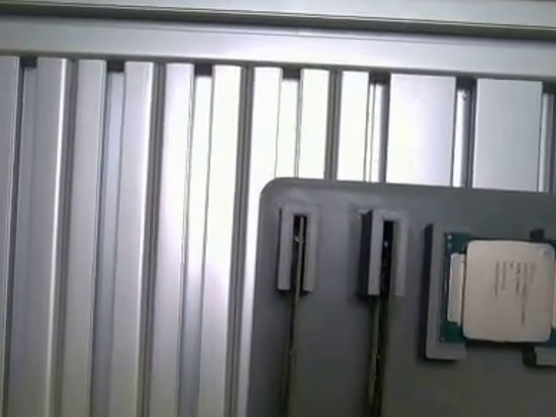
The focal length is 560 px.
Measured across, the processor chip comes to 1.5 inches.
The processor chip has a depth from the camera of 9.1 inches.
